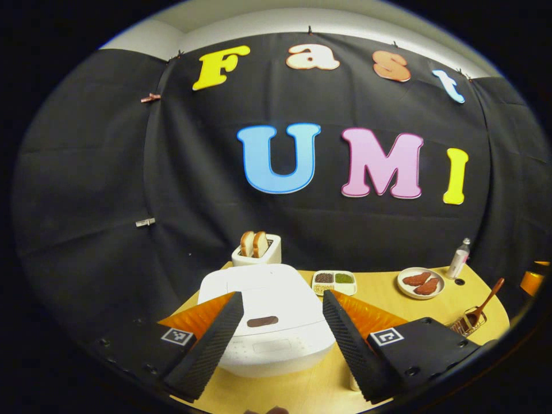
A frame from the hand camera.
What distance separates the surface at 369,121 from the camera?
The surface at 369,121 sits 579 millimetres from the camera.
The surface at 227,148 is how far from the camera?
The z-distance from the camera to the surface at 227,148 is 725 millimetres.
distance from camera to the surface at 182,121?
From the lens, the surface at 182,121 is about 706 millimetres away.
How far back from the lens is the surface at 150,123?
The camera sees the surface at 150,123 at a depth of 680 millimetres.
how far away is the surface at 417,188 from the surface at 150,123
The surface at 417,188 lies at a distance from the surface at 150,123 of about 1275 millimetres.
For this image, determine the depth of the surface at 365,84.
Relative to the camera, the surface at 365,84 sits at a depth of 541 millimetres.
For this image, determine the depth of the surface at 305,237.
Seen from the camera, the surface at 305,237 lies at a depth of 714 millimetres.
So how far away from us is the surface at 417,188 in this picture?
The depth of the surface at 417,188 is 574 millimetres.
